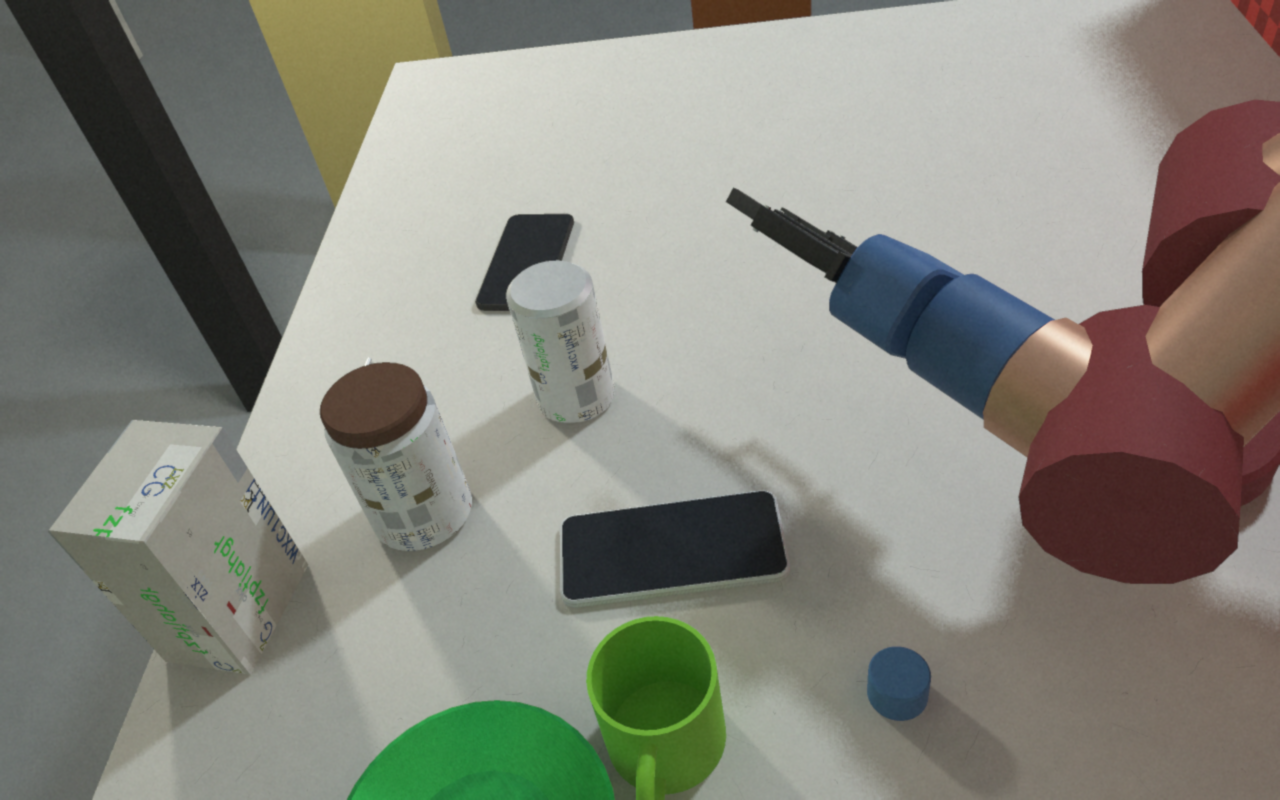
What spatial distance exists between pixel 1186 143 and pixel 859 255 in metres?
0.21

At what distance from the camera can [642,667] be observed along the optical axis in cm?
63.0

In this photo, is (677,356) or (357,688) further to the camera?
(677,356)

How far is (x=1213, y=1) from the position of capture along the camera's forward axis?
1163 mm

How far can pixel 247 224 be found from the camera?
8.854ft

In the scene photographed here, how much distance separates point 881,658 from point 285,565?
1.378 ft

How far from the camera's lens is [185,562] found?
622 millimetres

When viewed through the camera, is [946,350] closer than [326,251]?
Yes

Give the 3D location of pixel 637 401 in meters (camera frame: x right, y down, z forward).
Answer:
(-0.002, 0.001, 0.832)

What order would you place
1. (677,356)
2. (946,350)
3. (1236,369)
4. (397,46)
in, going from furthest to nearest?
(397,46) > (677,356) > (946,350) > (1236,369)

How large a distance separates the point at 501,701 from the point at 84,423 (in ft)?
6.42

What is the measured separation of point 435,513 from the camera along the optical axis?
72.7 cm

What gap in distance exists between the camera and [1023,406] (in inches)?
21.85

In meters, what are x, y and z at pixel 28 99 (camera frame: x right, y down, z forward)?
(-2.083, -1.024, 3.433)

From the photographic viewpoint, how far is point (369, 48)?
2.12 meters

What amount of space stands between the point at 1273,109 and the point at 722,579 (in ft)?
1.44

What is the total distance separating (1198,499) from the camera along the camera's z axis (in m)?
0.49
